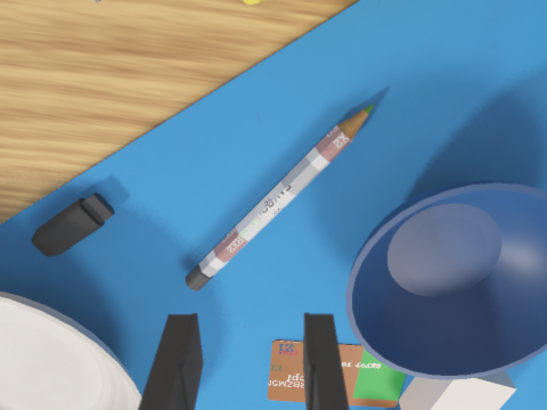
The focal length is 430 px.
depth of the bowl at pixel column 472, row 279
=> 23.4 centimeters
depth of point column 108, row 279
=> 24.2 centimeters
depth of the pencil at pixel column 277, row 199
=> 20.6 centimeters
